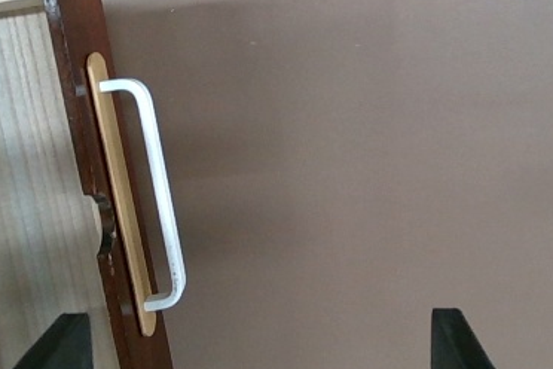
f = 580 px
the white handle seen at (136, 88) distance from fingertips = 260 mm
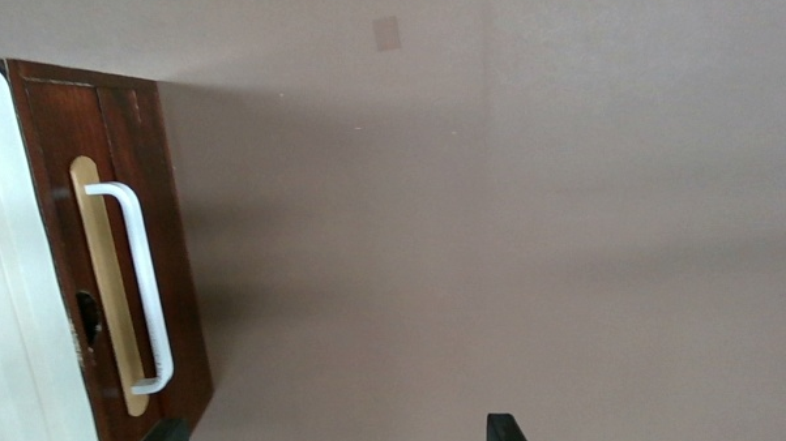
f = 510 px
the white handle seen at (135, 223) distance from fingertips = 273 mm
